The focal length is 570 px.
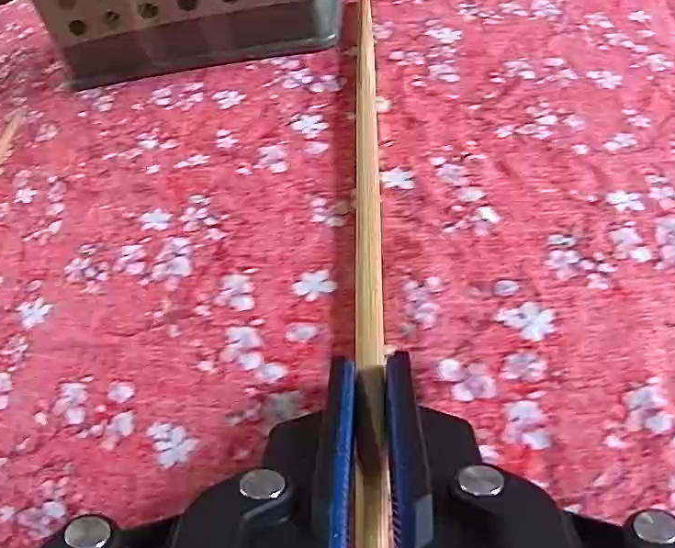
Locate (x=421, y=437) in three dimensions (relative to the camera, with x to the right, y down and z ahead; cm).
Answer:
(1.3, 2.6, 8.7)

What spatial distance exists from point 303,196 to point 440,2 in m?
0.13

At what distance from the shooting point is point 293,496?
0.07 meters

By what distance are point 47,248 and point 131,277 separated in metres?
0.04

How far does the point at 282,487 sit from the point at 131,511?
7.1 centimetres

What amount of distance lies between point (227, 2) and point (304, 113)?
6.1cm

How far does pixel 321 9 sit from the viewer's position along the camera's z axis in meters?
0.21

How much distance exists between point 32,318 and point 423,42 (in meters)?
0.18

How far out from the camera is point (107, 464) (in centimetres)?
13.2

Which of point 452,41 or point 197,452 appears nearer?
point 197,452

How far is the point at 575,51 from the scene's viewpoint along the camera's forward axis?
0.658 ft

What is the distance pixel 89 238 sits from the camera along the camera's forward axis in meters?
0.18

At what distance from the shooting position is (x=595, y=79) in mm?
188

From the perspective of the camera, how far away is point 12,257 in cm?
18.3

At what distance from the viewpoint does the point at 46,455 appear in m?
0.14

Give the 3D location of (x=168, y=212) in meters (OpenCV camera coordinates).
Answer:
(-0.056, -0.020, 0.180)

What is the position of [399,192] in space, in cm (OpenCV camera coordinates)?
(1.9, -2.5, 16.9)

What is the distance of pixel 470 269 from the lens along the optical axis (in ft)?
0.49

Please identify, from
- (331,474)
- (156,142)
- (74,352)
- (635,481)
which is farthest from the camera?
(156,142)

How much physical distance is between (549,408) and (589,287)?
0.04 m

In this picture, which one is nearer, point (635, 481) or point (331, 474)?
point (331, 474)

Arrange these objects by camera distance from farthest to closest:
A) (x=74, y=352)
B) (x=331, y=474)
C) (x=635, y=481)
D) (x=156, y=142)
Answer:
(x=156, y=142)
(x=74, y=352)
(x=635, y=481)
(x=331, y=474)

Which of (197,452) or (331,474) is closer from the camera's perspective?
(331,474)
